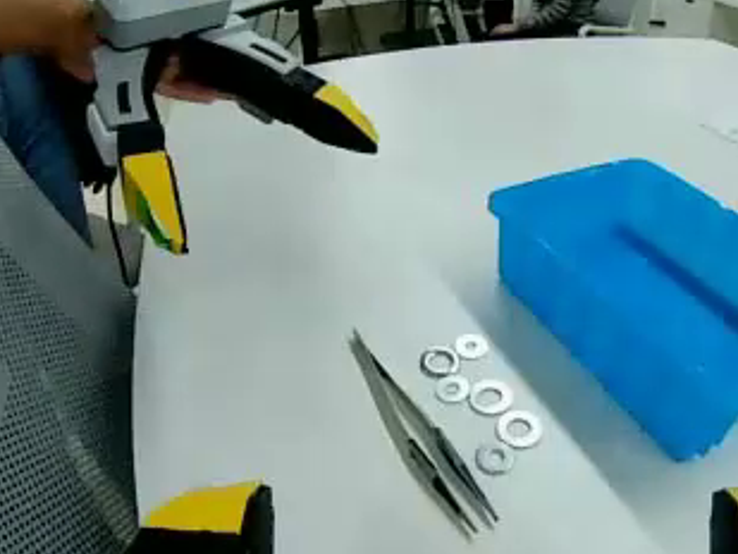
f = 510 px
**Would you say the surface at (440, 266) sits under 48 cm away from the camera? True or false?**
true

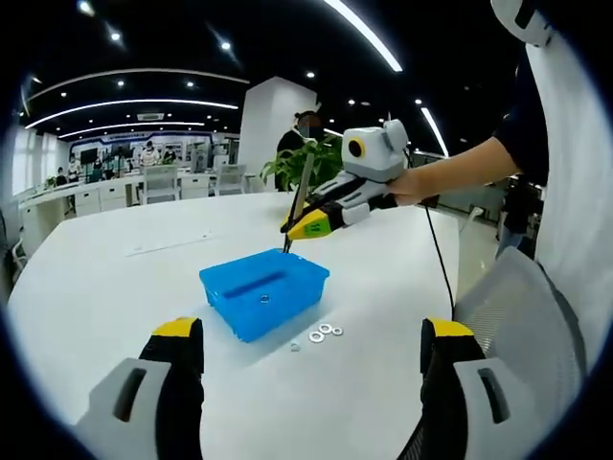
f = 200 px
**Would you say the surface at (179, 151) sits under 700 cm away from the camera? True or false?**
true

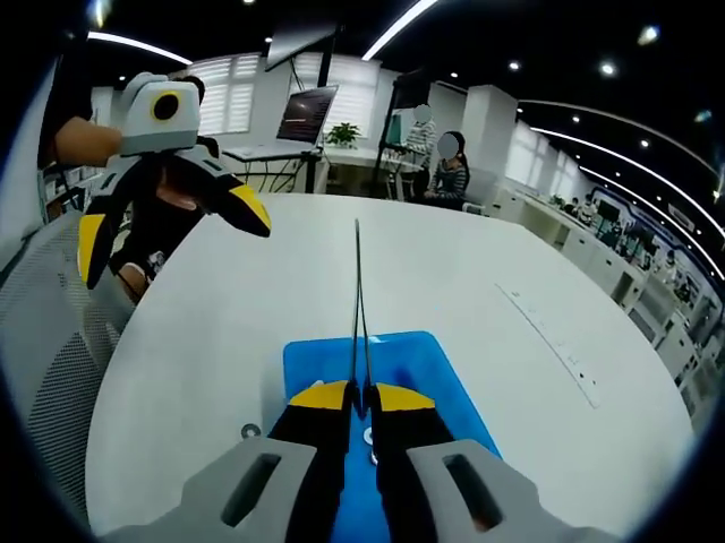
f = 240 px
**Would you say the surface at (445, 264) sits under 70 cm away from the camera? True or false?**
true

